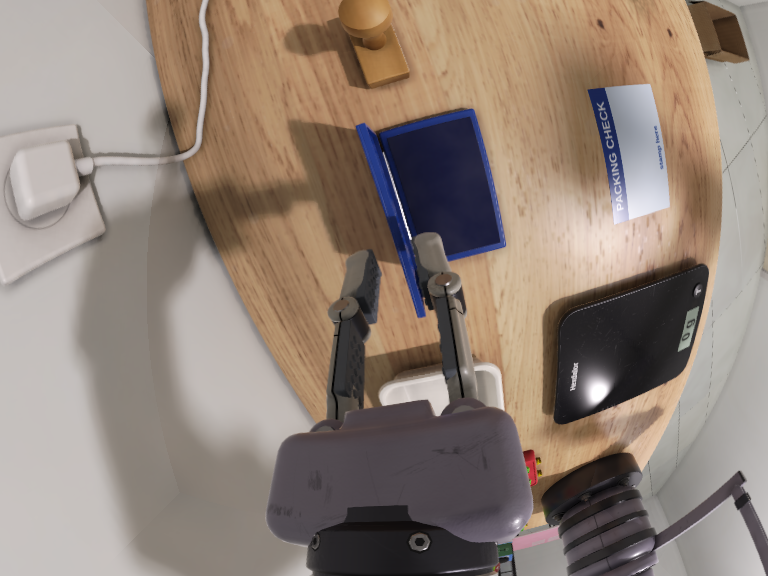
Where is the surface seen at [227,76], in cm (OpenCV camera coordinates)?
(-13.1, -17.6, 18.5)

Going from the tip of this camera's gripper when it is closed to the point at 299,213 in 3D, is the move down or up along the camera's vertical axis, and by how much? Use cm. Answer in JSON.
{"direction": "up", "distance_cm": 5.5}

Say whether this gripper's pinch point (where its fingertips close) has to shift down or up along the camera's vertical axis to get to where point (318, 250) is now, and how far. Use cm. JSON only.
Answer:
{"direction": "up", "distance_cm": 2.6}

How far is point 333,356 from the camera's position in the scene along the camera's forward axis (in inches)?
3.61

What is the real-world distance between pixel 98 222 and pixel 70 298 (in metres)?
0.05

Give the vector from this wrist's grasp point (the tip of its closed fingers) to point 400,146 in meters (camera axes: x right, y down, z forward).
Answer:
(0.006, -0.094, 0.068)

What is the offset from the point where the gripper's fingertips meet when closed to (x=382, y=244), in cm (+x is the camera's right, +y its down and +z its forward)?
(-0.7, -3.0, 11.2)

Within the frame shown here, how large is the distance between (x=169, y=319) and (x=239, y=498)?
0.521 feet

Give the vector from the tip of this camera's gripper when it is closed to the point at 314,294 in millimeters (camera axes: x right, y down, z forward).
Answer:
(-68, 11, 137)

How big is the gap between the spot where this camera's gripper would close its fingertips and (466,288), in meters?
0.14

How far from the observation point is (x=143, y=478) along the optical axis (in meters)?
0.12

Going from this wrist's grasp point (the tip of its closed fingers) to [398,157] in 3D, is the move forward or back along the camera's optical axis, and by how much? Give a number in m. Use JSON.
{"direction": "forward", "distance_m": 0.071}

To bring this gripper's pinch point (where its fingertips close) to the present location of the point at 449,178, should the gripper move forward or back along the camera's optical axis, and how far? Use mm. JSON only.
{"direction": "forward", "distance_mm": 74}

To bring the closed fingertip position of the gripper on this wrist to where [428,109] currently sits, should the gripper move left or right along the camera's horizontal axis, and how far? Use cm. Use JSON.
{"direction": "right", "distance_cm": 2.7}

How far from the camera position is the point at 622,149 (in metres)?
0.18

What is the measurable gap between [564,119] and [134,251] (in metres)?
0.34

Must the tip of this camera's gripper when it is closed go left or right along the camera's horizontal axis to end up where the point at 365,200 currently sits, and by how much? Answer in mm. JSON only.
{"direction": "left", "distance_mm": 20}

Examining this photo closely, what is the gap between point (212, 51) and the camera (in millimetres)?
174

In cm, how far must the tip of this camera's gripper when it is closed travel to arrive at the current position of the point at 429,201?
10.5

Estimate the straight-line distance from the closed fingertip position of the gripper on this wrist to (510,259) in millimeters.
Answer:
148
